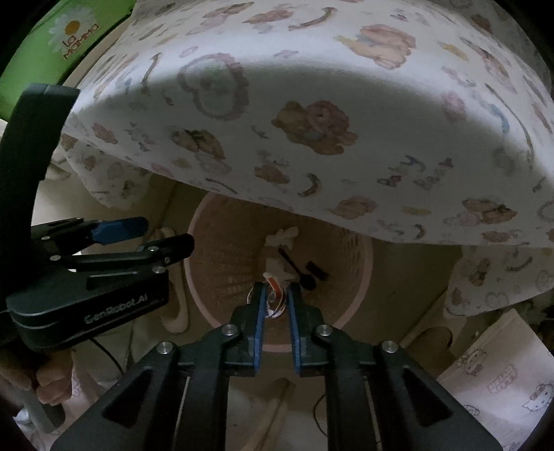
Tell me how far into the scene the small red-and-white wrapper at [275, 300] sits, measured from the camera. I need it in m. 0.120 meters
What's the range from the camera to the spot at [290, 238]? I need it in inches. 18.1 inches
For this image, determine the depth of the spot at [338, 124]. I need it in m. 0.067 meters
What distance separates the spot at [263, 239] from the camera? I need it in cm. 46.6 centimeters
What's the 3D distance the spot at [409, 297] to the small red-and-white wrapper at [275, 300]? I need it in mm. 421 millimeters
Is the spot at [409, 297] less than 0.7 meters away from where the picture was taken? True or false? True
